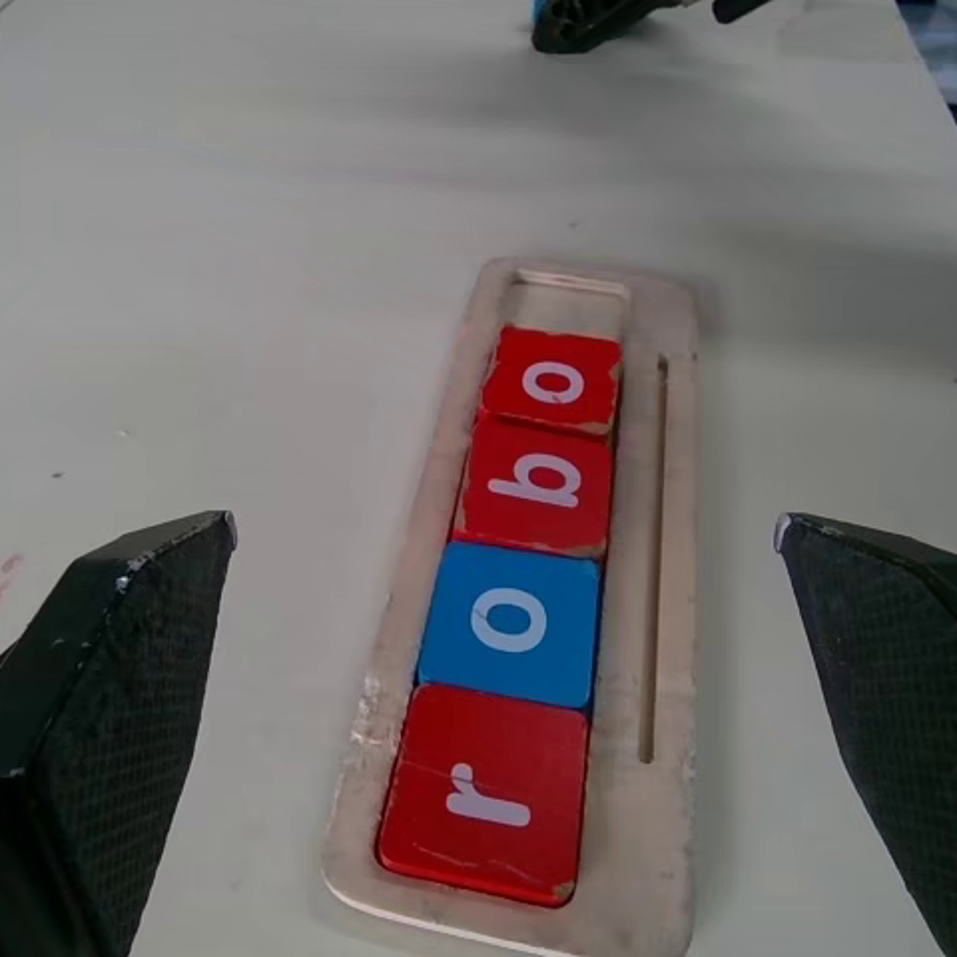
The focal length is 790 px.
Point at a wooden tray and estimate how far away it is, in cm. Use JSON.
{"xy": [629, 906], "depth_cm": 12.4}
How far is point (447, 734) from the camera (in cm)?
13.6
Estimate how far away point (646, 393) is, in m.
0.19
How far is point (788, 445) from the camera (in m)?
0.19
